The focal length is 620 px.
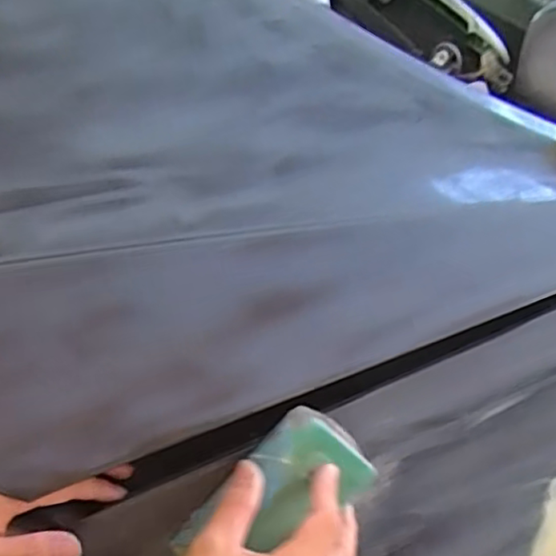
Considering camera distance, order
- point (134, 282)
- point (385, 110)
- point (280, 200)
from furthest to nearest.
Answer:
point (385, 110) > point (280, 200) > point (134, 282)

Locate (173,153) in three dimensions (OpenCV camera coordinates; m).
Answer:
(-0.093, -0.110, 0.538)

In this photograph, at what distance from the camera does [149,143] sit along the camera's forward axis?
21.29 inches

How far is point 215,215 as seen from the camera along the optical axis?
49.0 cm

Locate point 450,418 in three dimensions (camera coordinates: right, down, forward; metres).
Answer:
(0.129, 0.106, 0.487)

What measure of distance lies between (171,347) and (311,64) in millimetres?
343

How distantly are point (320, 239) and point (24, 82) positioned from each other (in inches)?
12.66

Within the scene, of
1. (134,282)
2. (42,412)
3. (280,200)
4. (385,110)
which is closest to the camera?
(42,412)

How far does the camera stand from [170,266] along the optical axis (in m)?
0.46

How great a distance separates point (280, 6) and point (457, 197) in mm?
313

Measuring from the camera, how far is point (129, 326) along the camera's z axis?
0.43 metres

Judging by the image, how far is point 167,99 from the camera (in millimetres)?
585

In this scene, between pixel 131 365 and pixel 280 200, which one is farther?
pixel 280 200

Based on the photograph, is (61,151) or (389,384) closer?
(389,384)

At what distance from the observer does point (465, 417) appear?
19.26 inches

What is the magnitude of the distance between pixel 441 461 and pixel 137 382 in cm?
25.3

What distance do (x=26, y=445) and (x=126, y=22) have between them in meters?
0.46

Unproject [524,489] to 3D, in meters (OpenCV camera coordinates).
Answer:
(0.218, 0.189, 0.584)

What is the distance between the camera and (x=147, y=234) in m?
0.47

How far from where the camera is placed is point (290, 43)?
0.64 meters

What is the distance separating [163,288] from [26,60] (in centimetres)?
30.7

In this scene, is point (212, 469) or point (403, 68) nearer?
point (212, 469)

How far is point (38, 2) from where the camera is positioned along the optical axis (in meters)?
0.66
